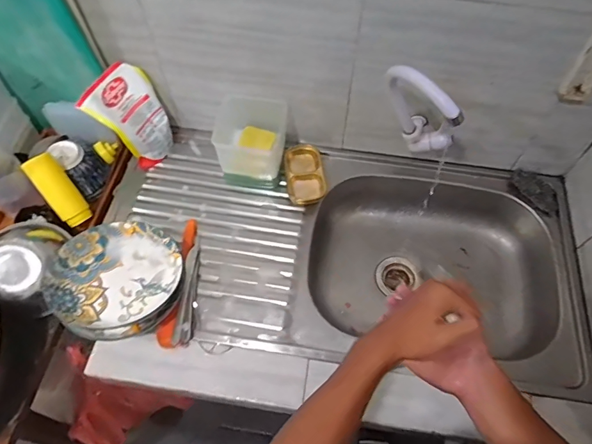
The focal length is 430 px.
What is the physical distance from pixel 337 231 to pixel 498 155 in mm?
403

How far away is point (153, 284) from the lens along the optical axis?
79.1 centimetres

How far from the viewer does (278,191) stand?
0.98 metres

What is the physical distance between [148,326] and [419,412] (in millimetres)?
497

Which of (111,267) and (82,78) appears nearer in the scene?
(111,267)

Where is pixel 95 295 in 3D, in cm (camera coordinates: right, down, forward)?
(-35.2, 13.0, 76.8)

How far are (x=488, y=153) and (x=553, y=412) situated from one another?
537mm

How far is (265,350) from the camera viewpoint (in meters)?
0.79

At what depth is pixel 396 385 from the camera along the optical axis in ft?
2.46

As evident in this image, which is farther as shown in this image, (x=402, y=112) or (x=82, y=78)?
(x=82, y=78)

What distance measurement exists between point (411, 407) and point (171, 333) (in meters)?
0.45

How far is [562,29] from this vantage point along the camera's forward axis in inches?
27.14

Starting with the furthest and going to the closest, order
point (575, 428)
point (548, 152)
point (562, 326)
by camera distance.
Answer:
point (548, 152), point (562, 326), point (575, 428)

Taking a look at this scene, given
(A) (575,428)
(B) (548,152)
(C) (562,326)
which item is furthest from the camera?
(B) (548,152)

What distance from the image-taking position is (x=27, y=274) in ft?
2.64

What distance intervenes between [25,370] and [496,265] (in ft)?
3.36

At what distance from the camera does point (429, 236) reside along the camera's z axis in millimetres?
1053

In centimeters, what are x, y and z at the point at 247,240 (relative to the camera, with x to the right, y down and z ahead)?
(-10.2, 4.0, 91.2)

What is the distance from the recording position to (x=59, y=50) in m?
0.85

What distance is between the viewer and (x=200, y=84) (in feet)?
3.01

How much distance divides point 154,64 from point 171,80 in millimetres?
44

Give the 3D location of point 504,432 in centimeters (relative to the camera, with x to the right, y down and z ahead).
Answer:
(24.2, 24.6, 49.7)

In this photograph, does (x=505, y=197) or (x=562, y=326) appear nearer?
(x=562, y=326)
